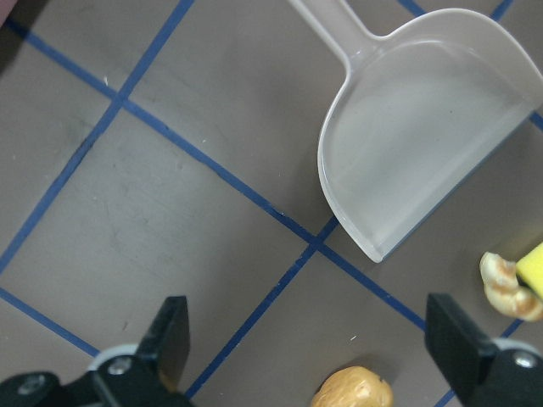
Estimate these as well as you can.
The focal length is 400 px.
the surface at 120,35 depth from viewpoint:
36.5 cm
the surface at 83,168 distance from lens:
38.5 cm
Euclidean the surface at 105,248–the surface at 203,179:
12.2 cm
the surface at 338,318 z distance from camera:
42.8 cm
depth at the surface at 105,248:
40.0 cm
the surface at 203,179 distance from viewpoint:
39.3 cm
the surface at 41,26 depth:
35.9 cm
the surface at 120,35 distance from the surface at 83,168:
13.0 cm
